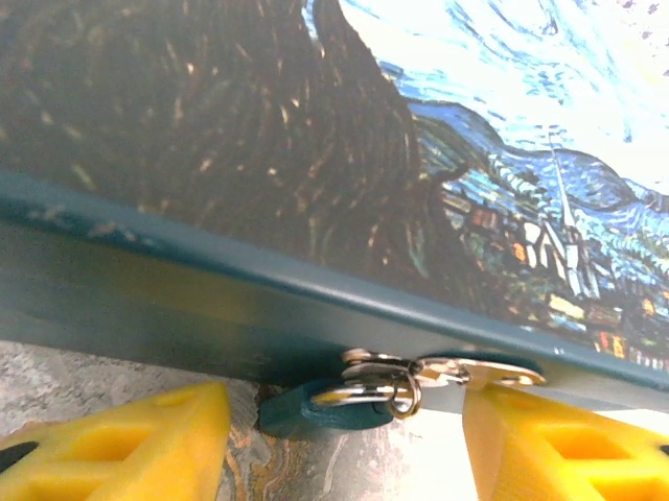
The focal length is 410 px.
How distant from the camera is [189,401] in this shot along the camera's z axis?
0.08 metres

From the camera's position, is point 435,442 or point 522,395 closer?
point 522,395

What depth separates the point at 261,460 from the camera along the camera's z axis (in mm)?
102

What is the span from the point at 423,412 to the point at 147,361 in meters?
0.09

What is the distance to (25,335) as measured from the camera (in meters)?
0.08

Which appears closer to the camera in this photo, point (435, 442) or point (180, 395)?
point (180, 395)

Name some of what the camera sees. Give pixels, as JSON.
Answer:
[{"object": "box wall", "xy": [157, 313]}, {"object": "small silvery padlock", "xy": [378, 378]}]

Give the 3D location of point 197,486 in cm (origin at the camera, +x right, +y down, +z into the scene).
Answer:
(-2.7, 4.4, 7.6)

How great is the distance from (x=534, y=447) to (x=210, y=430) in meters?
0.06

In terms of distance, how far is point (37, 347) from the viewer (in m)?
0.09

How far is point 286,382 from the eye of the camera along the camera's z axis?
10.3 cm

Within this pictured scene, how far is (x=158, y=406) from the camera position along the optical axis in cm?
7.7

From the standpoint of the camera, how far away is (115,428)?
7.1 centimetres

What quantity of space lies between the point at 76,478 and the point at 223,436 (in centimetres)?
3.6

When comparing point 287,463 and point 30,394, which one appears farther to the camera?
point 287,463

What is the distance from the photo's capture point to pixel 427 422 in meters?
0.13

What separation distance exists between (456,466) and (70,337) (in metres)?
0.12

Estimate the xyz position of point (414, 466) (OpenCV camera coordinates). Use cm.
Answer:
(2.3, 6.5, 12.3)
